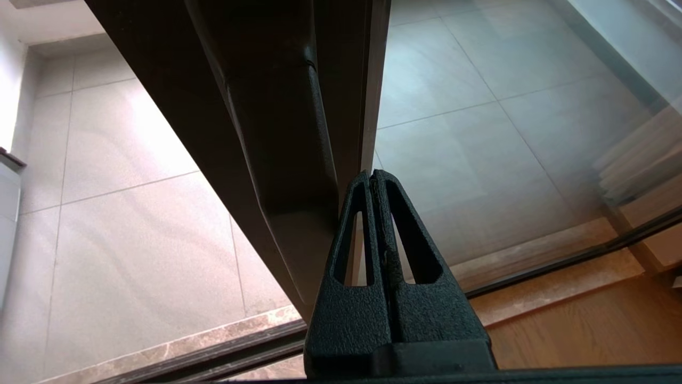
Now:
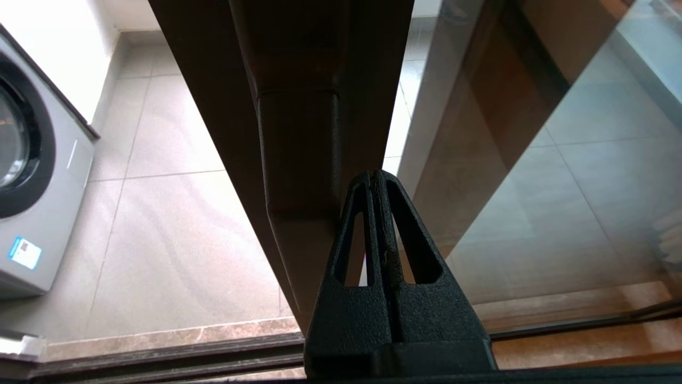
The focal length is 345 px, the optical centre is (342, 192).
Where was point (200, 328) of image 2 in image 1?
[166, 344]
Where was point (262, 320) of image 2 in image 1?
[229, 324]
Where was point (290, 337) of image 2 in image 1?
[258, 336]
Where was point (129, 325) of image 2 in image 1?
[90, 355]
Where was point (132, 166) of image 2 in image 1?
[68, 190]
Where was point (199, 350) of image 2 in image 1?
[167, 367]
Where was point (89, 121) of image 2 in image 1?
[9, 150]
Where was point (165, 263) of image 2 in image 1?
[119, 285]
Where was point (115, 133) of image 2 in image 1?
[43, 158]
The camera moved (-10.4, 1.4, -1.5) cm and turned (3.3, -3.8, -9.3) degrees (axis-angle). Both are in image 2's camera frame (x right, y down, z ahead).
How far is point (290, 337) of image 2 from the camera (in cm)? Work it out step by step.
Same point in image 1: (258, 336)
Lens distortion: small
Corrected for the turn = (258, 336) rotated by (-3.3, 3.8, 9.3) degrees = (256, 343)
Shift in x = 256 − 290 = -34 px
Pixels from centre = 256 − 342 = -86 px
Depth = (focal length × move right − pixels from centre × move ahead) / shift = (345 × (-10.4) − (-86) × (-1.5)) / (-34) = (-3588 − 129) / (-34) = -3717 / (-34) = 109.3 cm
